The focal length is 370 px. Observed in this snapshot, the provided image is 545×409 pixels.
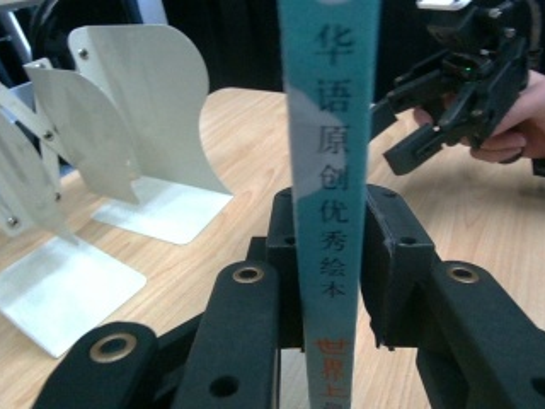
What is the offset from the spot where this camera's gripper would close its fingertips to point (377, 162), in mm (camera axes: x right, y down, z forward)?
(106, -57, 317)

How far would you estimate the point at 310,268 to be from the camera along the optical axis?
0.232 feet

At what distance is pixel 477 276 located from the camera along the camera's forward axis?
0.07m

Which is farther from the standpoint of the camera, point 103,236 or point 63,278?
point 103,236

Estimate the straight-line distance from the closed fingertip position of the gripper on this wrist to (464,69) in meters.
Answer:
0.24

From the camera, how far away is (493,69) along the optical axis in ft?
0.85

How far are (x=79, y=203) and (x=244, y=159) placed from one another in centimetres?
19.6

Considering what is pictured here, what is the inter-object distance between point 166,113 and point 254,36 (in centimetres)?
128.7

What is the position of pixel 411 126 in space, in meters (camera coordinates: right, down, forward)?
(0.189, -0.105, 0.489)

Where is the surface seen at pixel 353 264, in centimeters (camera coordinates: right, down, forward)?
(1.5, 1.1, 6.9)

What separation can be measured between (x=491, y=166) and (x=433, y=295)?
39.5cm

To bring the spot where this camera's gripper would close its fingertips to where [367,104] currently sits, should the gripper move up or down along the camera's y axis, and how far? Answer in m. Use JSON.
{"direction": "up", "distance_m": 0.022}

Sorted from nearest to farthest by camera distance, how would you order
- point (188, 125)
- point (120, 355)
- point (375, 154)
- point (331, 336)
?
point (120, 355), point (331, 336), point (188, 125), point (375, 154)

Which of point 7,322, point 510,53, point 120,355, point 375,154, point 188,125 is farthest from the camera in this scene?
point 375,154

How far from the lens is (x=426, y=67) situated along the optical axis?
31.8cm

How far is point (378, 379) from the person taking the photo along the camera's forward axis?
225 millimetres

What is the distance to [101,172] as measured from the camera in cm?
38.0

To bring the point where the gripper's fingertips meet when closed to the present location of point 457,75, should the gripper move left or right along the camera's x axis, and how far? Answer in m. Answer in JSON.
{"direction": "right", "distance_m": 0.130}

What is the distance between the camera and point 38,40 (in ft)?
2.66

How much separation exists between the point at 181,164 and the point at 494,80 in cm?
31.1

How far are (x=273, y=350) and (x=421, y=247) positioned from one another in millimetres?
37

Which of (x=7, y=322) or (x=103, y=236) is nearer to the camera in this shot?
(x=7, y=322)

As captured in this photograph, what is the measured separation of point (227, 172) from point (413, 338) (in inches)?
15.11

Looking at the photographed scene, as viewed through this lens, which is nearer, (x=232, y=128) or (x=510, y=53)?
(x=510, y=53)

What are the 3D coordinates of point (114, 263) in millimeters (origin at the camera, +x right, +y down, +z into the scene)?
(-142, 53, 345)

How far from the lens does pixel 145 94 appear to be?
1.253 ft

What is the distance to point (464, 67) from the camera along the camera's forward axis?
278 millimetres
